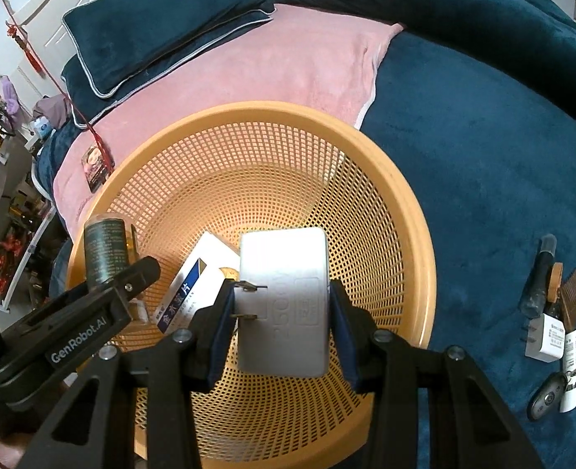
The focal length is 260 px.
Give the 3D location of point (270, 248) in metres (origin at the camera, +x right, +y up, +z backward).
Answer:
(-0.008, -0.006, -0.118)

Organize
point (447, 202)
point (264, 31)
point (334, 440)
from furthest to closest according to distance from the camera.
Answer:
point (264, 31)
point (447, 202)
point (334, 440)

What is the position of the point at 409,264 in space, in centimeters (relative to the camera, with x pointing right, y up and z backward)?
(6.1, -1.5, -11.7)

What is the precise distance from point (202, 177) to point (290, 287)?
16.9 centimetres

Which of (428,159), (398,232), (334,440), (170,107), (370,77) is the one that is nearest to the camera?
(334,440)

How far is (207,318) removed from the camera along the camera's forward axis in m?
0.089

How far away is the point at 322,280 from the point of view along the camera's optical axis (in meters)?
0.109

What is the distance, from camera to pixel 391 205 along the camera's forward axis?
0.133 m

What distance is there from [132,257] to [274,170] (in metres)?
0.141

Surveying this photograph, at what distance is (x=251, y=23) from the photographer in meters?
0.537

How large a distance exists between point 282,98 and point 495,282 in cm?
35.8

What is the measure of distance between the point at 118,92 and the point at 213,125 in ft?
1.611

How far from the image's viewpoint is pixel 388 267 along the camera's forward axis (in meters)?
0.141

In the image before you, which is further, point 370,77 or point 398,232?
point 370,77

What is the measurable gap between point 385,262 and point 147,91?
60.4 cm

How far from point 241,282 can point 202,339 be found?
1.51 inches

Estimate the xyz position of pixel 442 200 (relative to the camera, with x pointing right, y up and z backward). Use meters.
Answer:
(0.159, 0.034, -0.227)

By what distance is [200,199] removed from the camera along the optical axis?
0.250m

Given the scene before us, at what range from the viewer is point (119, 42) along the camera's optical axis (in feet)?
1.262

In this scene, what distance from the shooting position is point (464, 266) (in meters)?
0.194

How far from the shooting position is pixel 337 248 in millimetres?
206

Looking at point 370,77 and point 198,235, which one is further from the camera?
point 370,77
